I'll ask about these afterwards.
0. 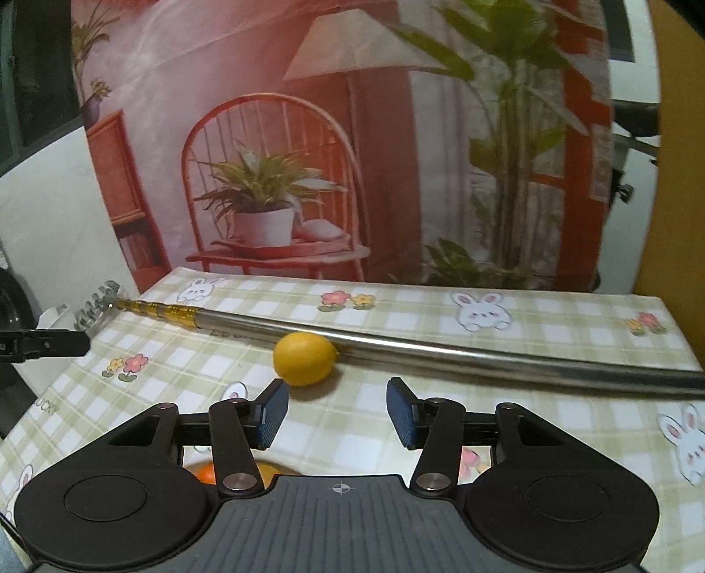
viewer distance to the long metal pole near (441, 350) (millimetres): 336
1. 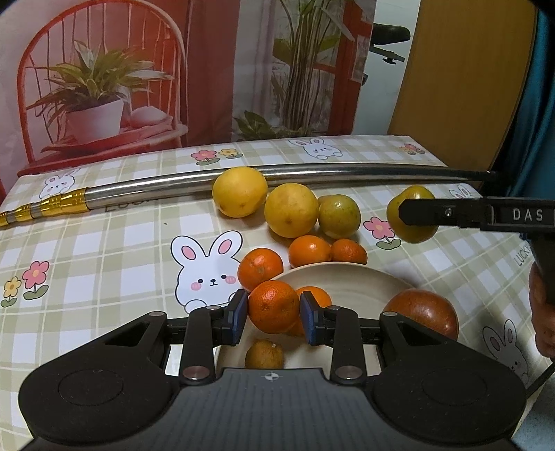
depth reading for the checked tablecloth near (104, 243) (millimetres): 234
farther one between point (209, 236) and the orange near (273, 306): point (209, 236)
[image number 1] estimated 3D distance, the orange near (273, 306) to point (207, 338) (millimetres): 63
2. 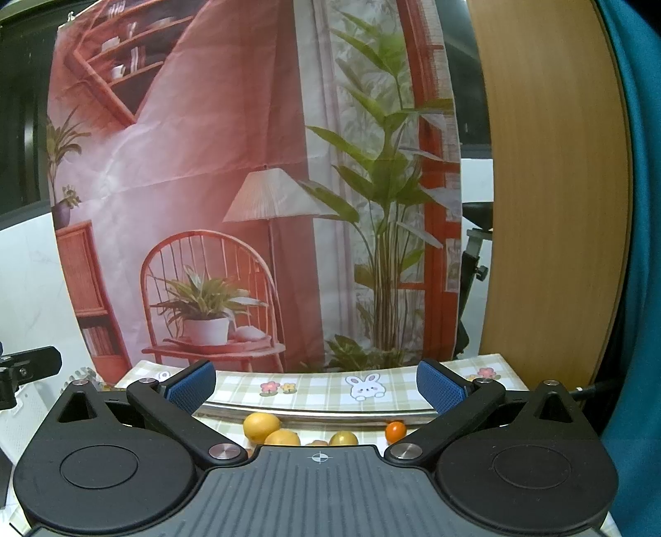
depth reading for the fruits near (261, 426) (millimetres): 481
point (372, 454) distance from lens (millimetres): 58
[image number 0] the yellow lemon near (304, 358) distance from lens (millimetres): 336
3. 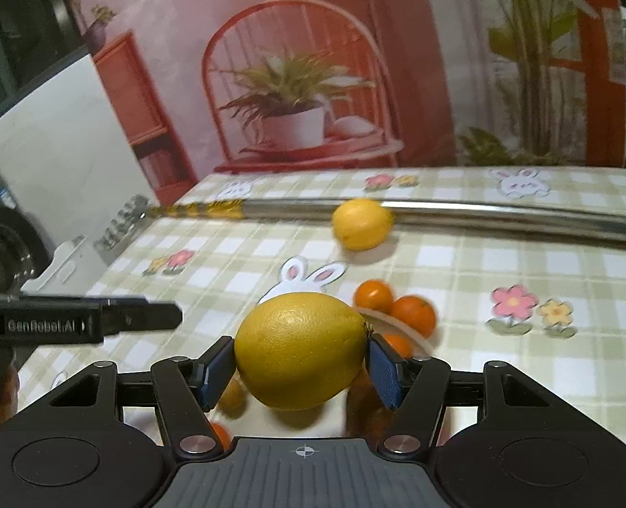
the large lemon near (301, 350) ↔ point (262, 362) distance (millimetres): 14
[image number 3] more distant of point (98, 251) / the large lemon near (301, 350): point (98, 251)
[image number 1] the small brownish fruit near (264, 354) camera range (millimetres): 154
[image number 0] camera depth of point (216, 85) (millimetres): 565
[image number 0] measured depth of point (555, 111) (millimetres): 440
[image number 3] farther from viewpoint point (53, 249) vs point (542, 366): point (53, 249)
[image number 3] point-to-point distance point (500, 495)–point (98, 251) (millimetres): 1534
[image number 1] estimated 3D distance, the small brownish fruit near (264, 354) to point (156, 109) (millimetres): 545
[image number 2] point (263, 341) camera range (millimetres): 924
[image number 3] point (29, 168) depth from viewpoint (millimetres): 1198
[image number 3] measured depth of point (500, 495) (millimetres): 39
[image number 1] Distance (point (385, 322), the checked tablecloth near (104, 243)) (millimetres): 267
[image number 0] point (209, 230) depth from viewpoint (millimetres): 793
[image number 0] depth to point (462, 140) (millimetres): 536
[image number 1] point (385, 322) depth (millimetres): 85
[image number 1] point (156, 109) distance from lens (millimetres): 484
